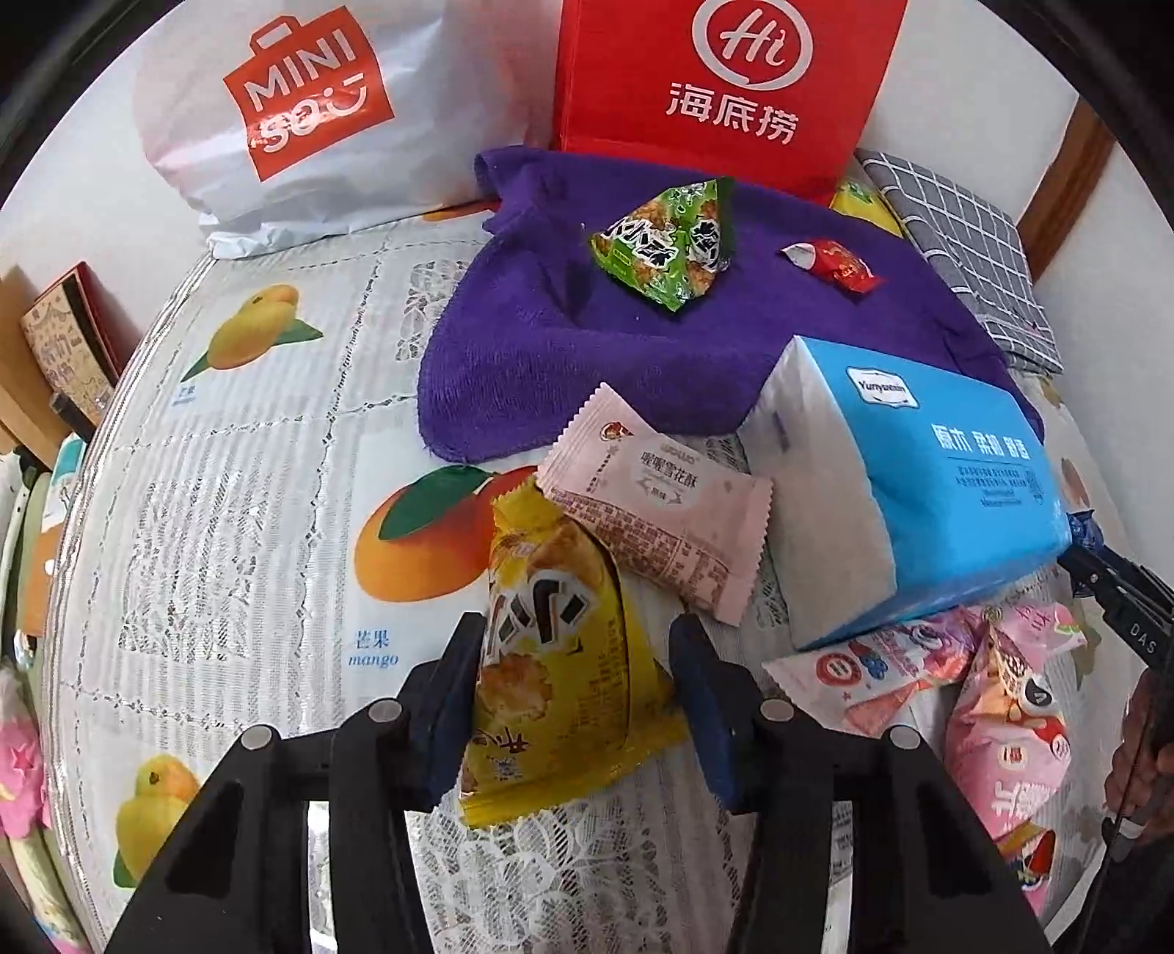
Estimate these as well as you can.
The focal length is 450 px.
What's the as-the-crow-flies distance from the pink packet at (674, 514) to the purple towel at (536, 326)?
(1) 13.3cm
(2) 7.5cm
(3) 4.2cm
(2)
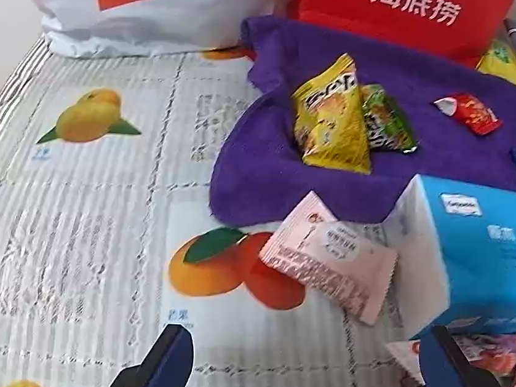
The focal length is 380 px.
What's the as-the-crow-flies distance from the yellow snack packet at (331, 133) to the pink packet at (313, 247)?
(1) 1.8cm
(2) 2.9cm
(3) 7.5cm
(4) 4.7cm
(3)
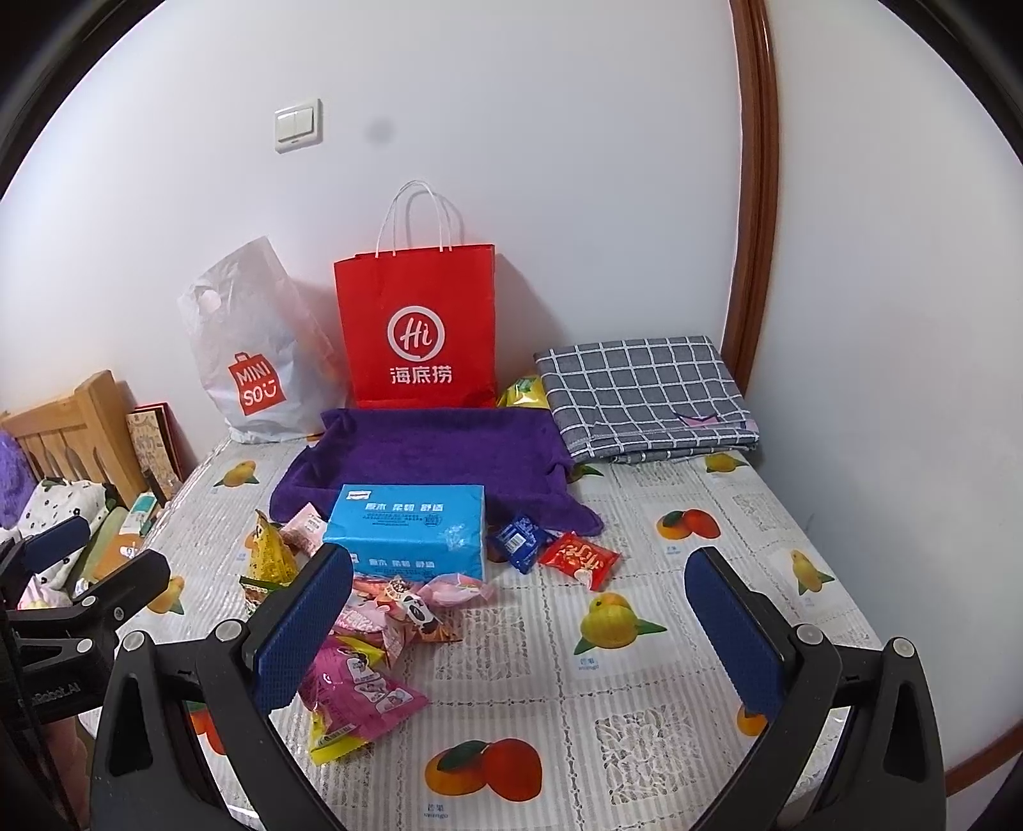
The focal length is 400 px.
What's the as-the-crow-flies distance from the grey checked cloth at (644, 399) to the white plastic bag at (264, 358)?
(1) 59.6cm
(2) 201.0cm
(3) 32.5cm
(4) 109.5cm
(1)
